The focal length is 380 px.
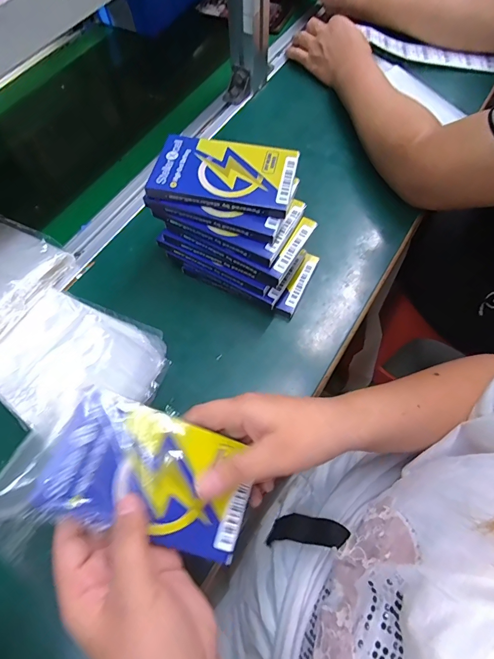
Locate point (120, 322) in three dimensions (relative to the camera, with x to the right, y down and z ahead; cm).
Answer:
(-13.0, -0.7, 38.7)

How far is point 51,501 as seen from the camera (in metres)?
0.23

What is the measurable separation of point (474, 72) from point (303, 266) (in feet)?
1.45

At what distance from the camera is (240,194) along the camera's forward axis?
0.34m

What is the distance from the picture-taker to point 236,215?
1.151 ft

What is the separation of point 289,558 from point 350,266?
0.30 metres

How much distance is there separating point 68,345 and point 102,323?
0.04 metres

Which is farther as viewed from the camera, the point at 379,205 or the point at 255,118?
the point at 255,118

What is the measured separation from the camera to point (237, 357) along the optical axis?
1.265 feet

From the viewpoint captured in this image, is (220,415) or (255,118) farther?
(255,118)

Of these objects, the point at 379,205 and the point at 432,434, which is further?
the point at 379,205

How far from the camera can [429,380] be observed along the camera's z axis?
1.047 feet

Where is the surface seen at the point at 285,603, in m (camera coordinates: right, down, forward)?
(0.033, 0.239, 0.328)

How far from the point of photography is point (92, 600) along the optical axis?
0.21 m

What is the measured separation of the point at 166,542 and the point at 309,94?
0.59 meters

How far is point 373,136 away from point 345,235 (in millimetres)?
131

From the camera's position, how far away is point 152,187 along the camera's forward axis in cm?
35.0

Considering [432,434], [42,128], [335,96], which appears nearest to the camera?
[432,434]

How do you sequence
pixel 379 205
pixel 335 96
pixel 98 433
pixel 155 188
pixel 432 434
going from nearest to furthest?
pixel 98 433 < pixel 432 434 < pixel 155 188 < pixel 379 205 < pixel 335 96

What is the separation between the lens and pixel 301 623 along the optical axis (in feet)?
1.00

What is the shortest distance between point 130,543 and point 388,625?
0.15 m

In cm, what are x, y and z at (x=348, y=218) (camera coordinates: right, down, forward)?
(12.3, -13.5, 45.7)

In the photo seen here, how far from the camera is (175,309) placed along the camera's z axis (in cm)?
41.1
